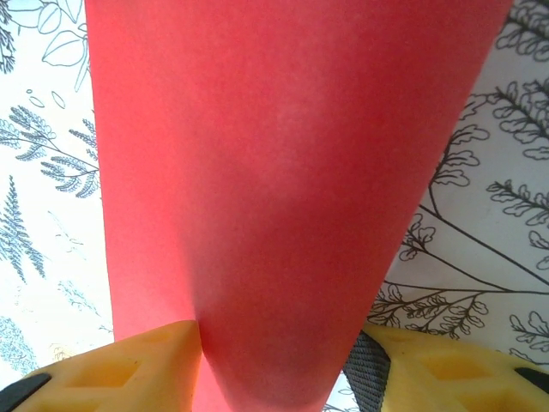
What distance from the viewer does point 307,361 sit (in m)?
0.08

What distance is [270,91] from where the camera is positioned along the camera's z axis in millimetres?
62

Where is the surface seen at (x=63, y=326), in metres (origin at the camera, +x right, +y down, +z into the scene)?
(-0.102, 0.058, 0.159)

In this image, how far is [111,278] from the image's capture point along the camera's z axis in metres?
0.12

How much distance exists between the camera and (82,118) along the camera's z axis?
9.5cm

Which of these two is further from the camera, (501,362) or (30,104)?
(30,104)

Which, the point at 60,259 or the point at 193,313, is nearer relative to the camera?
the point at 193,313

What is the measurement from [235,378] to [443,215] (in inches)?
2.95

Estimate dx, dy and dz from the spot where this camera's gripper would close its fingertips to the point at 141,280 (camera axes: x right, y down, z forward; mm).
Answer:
(-48, -10, 22)

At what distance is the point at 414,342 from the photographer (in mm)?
73

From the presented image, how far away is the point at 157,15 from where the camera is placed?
69 mm

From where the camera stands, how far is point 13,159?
0.12 m

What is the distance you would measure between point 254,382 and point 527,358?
2.64 inches

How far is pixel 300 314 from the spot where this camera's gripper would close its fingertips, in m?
0.02

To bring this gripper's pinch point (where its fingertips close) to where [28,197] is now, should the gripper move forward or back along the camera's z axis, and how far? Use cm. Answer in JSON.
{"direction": "forward", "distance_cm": 3.1}

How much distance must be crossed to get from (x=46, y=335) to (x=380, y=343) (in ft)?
0.58

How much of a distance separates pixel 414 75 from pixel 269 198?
0.04 m

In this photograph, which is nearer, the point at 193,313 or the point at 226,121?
the point at 226,121

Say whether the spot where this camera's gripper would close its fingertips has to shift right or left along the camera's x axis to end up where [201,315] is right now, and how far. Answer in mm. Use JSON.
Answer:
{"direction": "left", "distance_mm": 24}

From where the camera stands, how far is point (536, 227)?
2.36 inches

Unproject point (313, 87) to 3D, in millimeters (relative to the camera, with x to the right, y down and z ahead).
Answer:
(6, -20, 58)

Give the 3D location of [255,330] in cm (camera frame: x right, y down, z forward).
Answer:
(-0.6, 3.2, 8.6)

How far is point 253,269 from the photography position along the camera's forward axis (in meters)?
0.08

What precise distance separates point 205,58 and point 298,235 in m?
0.04

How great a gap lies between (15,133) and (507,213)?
0.463 feet

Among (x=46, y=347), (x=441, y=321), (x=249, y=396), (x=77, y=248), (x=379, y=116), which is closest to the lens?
(x=379, y=116)

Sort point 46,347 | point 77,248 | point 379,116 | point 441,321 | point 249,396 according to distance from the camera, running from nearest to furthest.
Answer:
point 379,116
point 441,321
point 249,396
point 77,248
point 46,347
